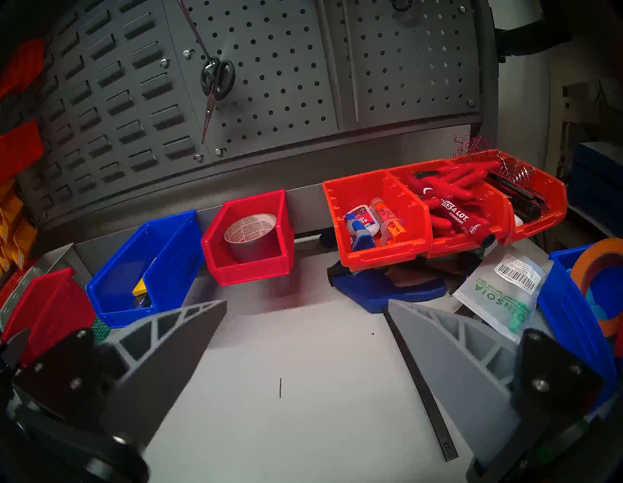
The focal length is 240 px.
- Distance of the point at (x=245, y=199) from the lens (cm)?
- Around 38.3 centimetres.
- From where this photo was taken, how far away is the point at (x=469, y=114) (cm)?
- The point at (x=469, y=114) sits about 35.4 centimetres away.
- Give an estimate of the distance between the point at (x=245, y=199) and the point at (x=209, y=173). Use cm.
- 8.3 centimetres or so.
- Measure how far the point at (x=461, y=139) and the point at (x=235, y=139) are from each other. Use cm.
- About 45.2 centimetres apart.
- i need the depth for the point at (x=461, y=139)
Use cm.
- Depth: 45.7 centimetres.
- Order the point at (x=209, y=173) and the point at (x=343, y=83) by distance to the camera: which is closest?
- The point at (x=343, y=83) is the nearer one.
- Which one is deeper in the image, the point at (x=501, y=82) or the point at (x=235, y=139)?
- The point at (x=501, y=82), by depth.
